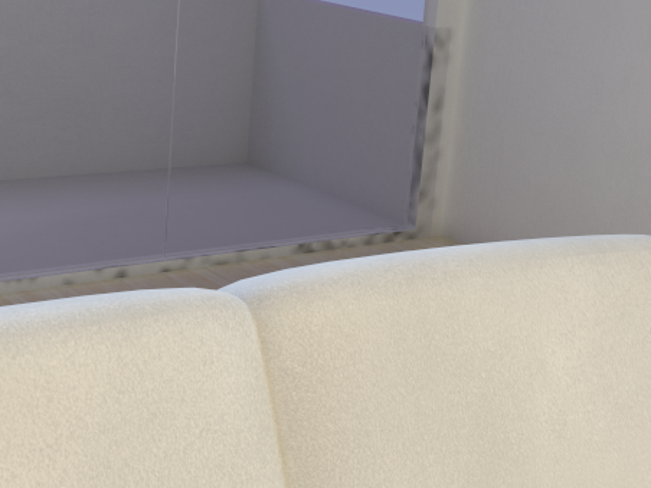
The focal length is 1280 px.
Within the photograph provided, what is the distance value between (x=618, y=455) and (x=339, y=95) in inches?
119

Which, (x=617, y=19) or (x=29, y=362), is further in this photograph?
(x=617, y=19)

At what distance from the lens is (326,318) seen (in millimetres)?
1227

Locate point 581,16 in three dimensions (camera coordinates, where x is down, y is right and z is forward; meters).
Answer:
(-0.74, 0.83, 4.06)

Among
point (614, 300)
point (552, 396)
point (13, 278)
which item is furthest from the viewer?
point (13, 278)

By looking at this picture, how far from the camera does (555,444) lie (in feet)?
4.41

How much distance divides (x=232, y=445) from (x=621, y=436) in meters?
0.49

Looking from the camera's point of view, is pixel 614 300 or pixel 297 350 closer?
pixel 297 350

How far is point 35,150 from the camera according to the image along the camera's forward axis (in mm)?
3715

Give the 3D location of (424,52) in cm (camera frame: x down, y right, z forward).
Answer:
(-68, 35, 451)

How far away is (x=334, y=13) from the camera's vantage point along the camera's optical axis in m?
4.21

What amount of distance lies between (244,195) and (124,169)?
1.48 ft

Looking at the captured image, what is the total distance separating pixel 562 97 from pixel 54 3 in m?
1.65

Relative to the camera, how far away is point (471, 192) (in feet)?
15.0

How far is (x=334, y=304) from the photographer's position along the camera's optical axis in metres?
1.24

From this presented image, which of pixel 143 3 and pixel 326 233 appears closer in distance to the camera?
pixel 143 3

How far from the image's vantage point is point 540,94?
4245mm

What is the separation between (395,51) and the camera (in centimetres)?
440

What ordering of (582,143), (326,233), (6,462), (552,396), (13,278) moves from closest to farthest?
(6,462) → (552,396) → (13,278) → (582,143) → (326,233)

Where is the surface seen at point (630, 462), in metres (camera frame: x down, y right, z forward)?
(0.24, 0.34, 1.41)

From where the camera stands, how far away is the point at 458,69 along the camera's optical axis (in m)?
4.56

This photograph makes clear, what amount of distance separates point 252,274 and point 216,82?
2.02 ft

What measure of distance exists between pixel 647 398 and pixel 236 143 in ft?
9.17
